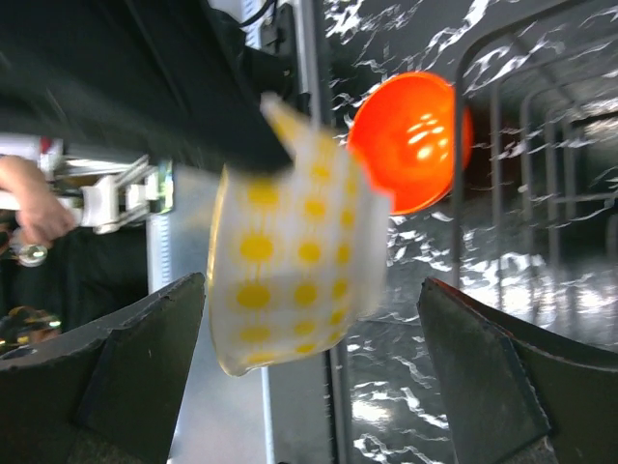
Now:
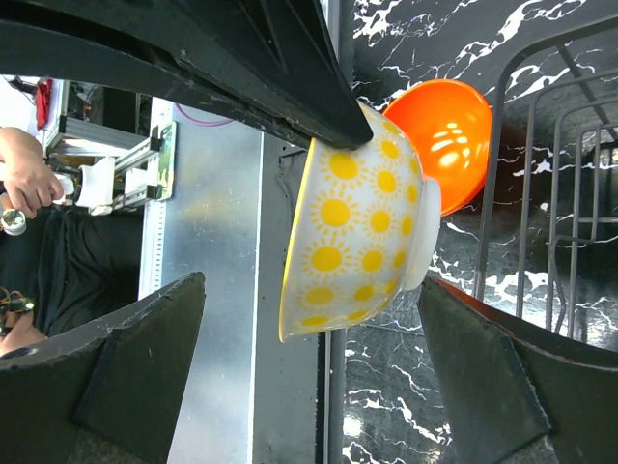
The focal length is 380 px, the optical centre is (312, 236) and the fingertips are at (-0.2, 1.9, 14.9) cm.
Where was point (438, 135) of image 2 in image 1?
[414, 128]
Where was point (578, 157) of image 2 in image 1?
[550, 137]
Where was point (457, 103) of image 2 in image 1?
[427, 95]
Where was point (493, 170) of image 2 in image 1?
[459, 163]
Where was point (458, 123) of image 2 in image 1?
[431, 114]
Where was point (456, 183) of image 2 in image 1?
[434, 174]
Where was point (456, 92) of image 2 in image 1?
[425, 84]
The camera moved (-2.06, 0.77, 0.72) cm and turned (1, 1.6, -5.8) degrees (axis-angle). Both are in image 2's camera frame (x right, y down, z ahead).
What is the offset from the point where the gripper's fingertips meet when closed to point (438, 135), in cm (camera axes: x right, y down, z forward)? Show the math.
Match in image 1: (414, 128)
Lens distortion: small
With the camera's turn undone = (414, 128) rotated by (-1, -1.6, 5.8) degrees = (412, 146)
Disparity in x = 412 - 438 = -26 px
Pixels from centre = 412 - 312 = 100 px
Depth = (focal length * move right - pixels from centre * move ahead) / disparity = (380 * (-2.06) - 100 * 0.72) / (-26) = (-782.8 - 72) / (-26) = -854.8 / (-26) = 32.9 cm
Right of the camera = (x - centre x) * depth / focal length = (438 - 312) * 32.9 / 380 = 10.9 cm
Down from the camera = (y - centre y) * depth / focal length = (135 - 236) * 32.9 / 380 = -8.7 cm
From the fingertips = (right, down, depth) - fingertips = (10.9, -8.7, 32.9) - (-0.2, 1.9, 14.9) = (11.1, -10.6, 18.0) cm
Would closing now pinch that exact spot? no
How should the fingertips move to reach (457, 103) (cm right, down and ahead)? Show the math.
Match in image 1: (427, 95)
Lens distortion: small
With the camera's turn undone = (427, 95) rotated by (-1, -1.6, 5.8) degrees = (428, 115)
Disparity in x = 428 - 457 = -29 px
Pixels from centre = 428 - 312 = 116 px
Depth = (focal length * move right - pixels from centre * move ahead) / disparity = (380 * (-2.06) - 116 * 0.72) / (-29) = (-782.8 - 83.52) / (-29) = -866.32 / (-29) = 29.9 cm
Right of the camera = (x - centre x) * depth / focal length = (457 - 312) * 29.9 / 380 = 11.4 cm
Down from the camera = (y - centre y) * depth / focal length = (103 - 236) * 29.9 / 380 = -10.5 cm
From the fingertips = (right, down, depth) - fingertips = (11.4, -10.5, 29.9) - (-0.2, 1.9, 14.9) = (11.6, -12.4, 15.0) cm
Would closing now pinch that exact spot? no
